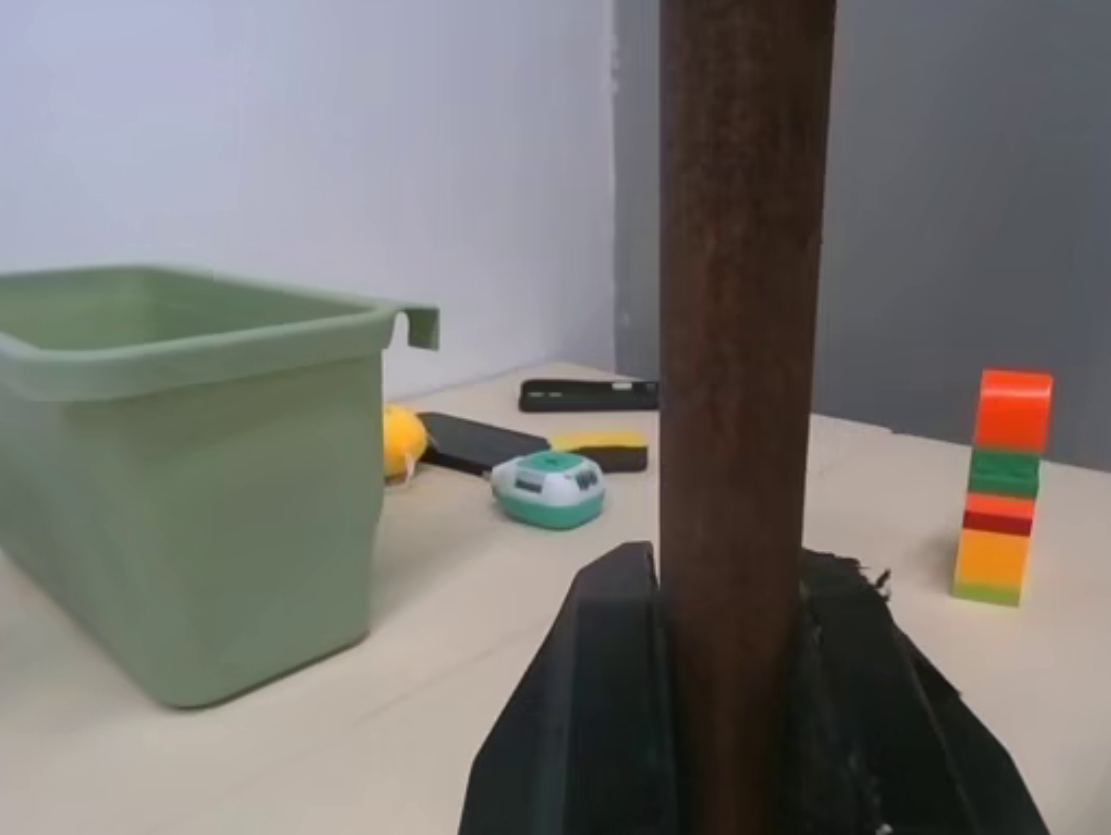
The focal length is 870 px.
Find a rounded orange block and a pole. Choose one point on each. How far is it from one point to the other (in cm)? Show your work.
Rounded orange block: at (1016, 400), depth ≈ 39.3 cm
Pole: at (746, 29), depth ≈ 6.2 cm
Gap across the image ≈ 16.9 cm
Depth gap = 39.3 - 6.2 = 33.1 cm
Straight-line distance = √(gap across the image² + depth gap²) = √(16.9² + 33.1²) = 37.2 cm
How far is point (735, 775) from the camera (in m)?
0.08
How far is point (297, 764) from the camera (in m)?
0.30
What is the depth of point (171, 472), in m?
0.29
